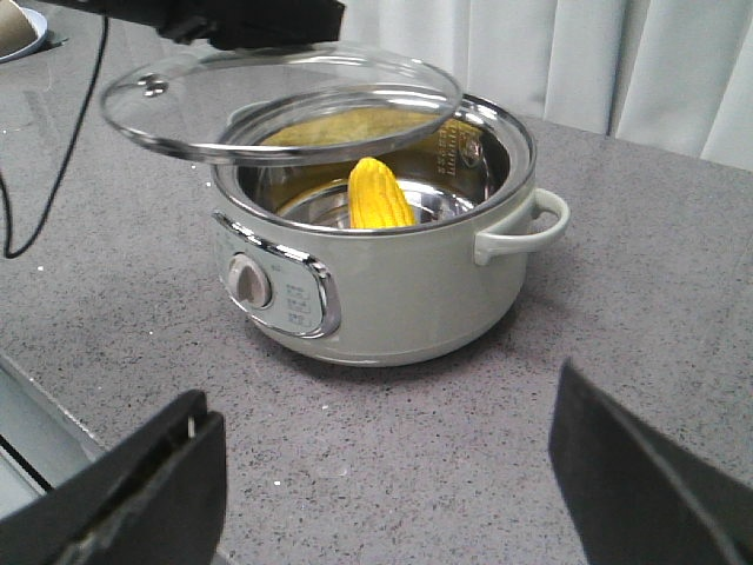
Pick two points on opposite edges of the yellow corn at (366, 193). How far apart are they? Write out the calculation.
Physical span: about 4.5 cm
Endpoints: (348, 193), (402, 193)
Apparent span = 402 - 348 = 54 px
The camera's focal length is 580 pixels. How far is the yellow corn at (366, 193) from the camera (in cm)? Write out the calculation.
Depth = focal length * physical span / apparent span = 580 * 4.5 / 54 = 48.3 cm
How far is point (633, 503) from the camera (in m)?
0.083
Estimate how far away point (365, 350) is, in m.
0.396
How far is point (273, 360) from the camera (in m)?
0.448
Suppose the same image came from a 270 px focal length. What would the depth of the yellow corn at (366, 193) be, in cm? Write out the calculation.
Depth = focal length * physical span / apparent span = 270 * 4.5 / 54 = 22.5 cm
